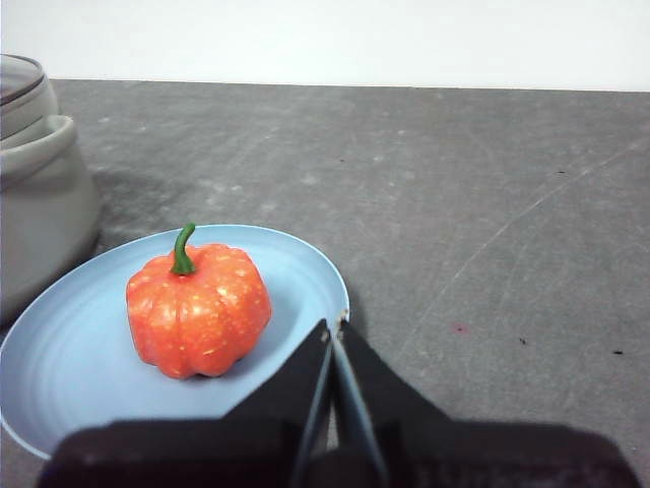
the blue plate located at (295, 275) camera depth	33 cm.
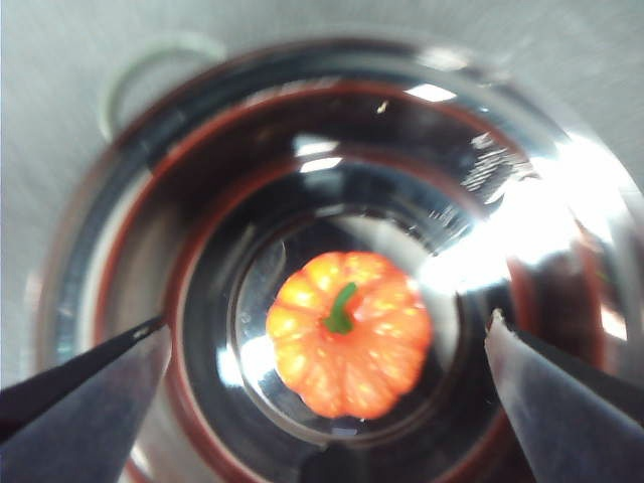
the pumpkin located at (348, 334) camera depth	19 cm.
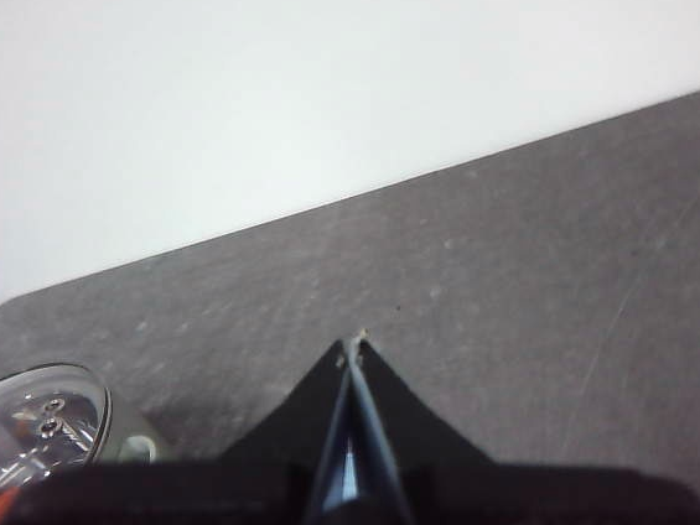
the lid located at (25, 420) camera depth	46 cm.
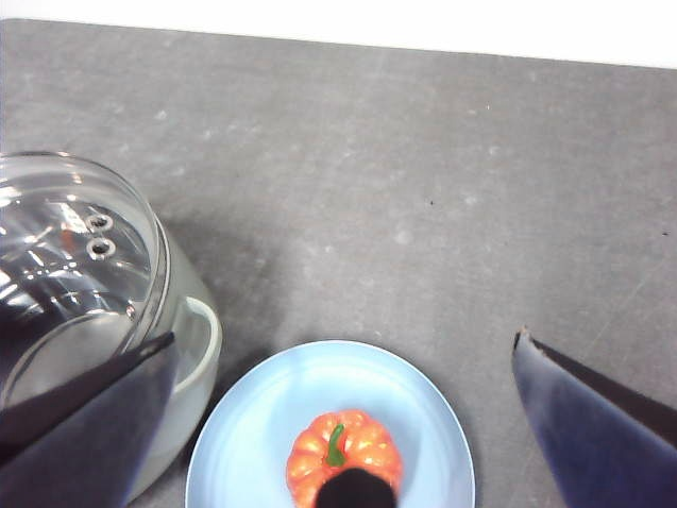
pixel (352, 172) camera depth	54 cm.
